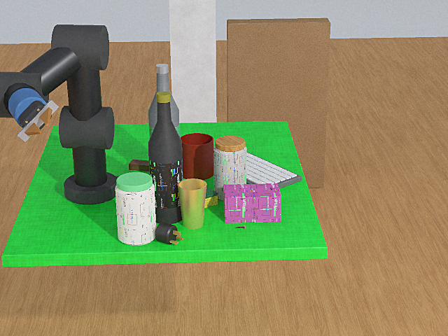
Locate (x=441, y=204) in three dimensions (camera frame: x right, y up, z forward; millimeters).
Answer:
(969, -161, 3887)

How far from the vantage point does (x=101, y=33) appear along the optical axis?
1.959 meters

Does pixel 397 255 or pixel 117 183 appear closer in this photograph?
pixel 117 183

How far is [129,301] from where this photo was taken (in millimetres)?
3148

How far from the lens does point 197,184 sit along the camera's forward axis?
197.7 centimetres

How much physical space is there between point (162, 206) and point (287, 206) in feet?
1.008

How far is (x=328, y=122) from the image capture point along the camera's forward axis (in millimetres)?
4866

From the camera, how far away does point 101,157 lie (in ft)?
6.848

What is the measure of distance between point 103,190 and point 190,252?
0.326m

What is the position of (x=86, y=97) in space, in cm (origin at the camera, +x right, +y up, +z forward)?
(-31.6, 16.2, 200.6)

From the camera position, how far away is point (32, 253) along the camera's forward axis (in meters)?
1.864

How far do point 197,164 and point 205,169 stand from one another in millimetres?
25

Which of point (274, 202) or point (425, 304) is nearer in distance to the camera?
point (274, 202)

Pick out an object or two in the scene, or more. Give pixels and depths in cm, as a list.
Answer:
- plug [167, 234]: 187.7 cm
- box [252, 203]: 197.6 cm

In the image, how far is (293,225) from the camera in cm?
198.0

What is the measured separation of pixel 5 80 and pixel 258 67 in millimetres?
2033

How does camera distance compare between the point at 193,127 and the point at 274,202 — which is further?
the point at 193,127

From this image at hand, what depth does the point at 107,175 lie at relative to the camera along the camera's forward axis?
216.3 centimetres
